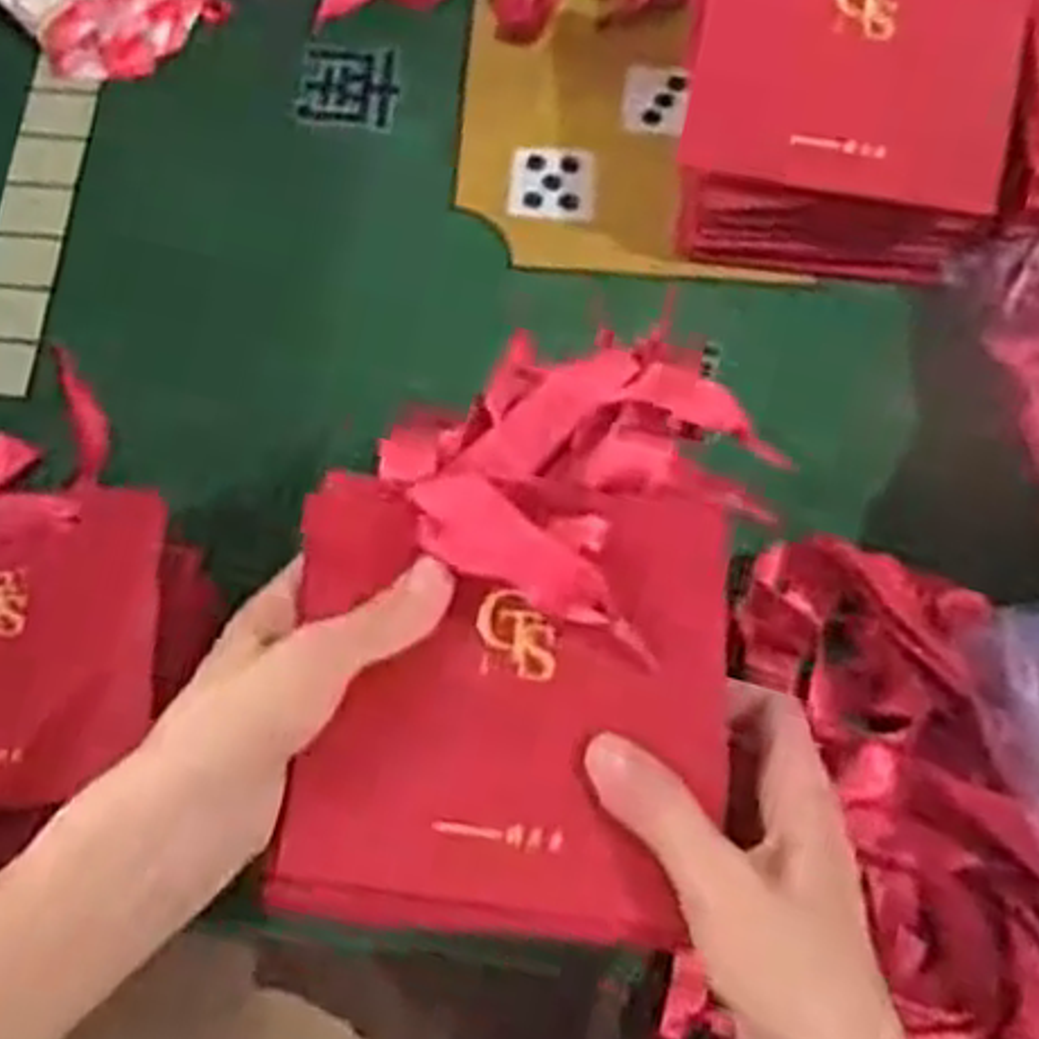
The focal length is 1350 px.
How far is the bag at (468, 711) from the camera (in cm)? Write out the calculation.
Opposite edges: (613, 494), (613, 946)
True size ~ 15.1 cm
Apparent size = 946 - 494 = 452 px
Depth = focal length * true size / apparent size = 1350 * 15.1 / 452 = 45.1 cm
